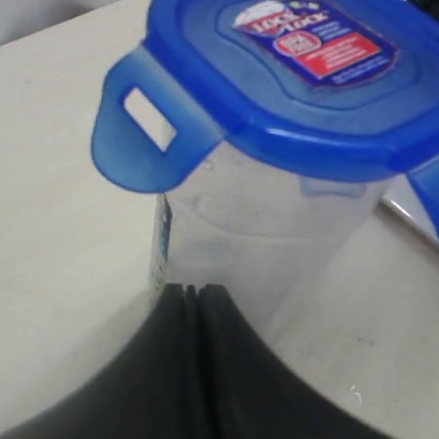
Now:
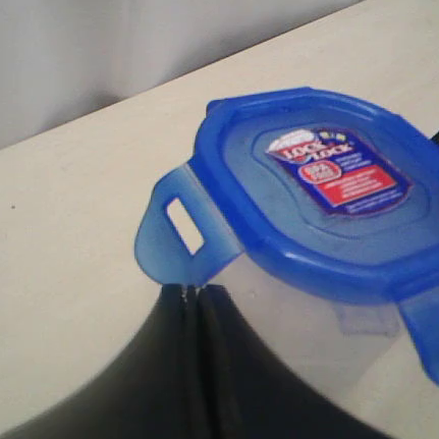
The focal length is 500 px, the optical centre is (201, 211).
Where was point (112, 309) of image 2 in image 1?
[82, 223]
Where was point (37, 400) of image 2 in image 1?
[4, 311]
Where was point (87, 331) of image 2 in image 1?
[55, 245]
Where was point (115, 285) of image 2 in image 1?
[85, 200]
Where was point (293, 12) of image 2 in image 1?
out of view
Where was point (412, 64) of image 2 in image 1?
out of view
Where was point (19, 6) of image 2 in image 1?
out of view
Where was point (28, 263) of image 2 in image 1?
out of view
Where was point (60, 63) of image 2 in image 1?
out of view
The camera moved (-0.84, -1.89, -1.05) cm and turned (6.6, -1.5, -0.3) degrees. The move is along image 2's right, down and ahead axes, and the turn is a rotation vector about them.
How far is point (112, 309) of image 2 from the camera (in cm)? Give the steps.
Same point in image 1: (82, 223)
Lens distortion: small
Without the rotation = (82, 223) rotated by (-6.6, 1.5, 0.3) degrees = (95, 280)
Disparity in y = 280 - 309 = -29 px
Pixels from centre = 280 - 211 = 69 px
Depth = (focal length × move down - pixels from centre × move ahead) / disparity = (500 × (-1.89) - 69 × (-1.05)) / (-29) = (-945 - (-72.45)) / (-29) = -872.55 / (-29) = 30.1 cm
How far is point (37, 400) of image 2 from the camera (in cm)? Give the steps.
Same point in image 1: (4, 311)
Lens distortion: small
Without the rotation = (4, 311) rotated by (-6.6, 1.5, 0.3) degrees = (13, 370)
Disparity in y = 370 - 400 = -30 px
Pixels from centre = 370 - 211 = 159 px
Depth = (focal length × move down - pixels from centre × move ahead) / disparity = (500 × (-1.89) - 159 × (-1.05)) / (-30) = (-945 - (-166.95)) / (-30) = -778.05 / (-30) = 25.9 cm
